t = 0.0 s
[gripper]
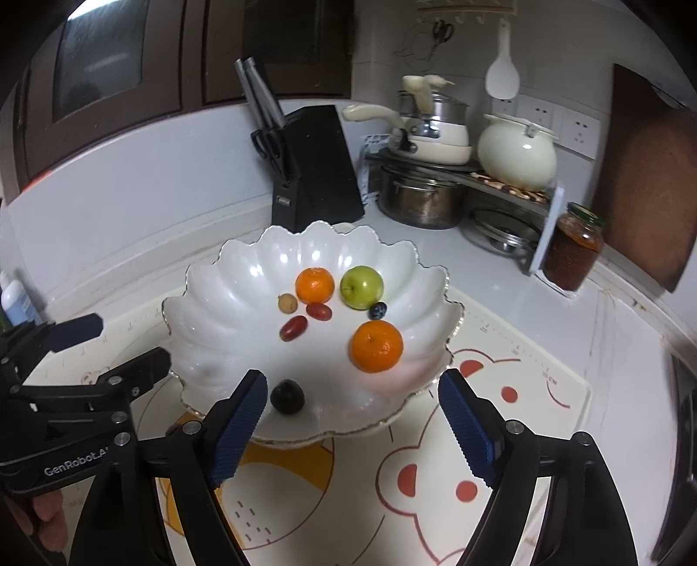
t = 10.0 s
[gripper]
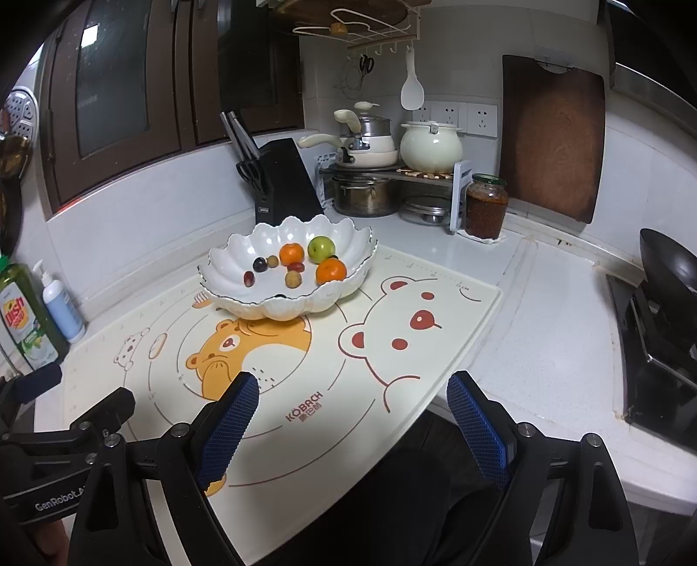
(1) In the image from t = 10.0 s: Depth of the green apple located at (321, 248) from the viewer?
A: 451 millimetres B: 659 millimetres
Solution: A
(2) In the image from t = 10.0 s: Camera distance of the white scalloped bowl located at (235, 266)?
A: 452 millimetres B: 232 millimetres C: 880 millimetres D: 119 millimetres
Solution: A
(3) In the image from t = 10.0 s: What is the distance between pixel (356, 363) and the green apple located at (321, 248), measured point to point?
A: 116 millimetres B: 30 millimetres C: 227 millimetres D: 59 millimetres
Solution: C
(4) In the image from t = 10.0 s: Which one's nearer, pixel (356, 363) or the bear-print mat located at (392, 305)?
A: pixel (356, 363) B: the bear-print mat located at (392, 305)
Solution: A
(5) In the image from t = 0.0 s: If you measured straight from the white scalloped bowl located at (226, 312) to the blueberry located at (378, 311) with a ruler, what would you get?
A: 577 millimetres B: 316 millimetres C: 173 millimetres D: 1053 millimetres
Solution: C
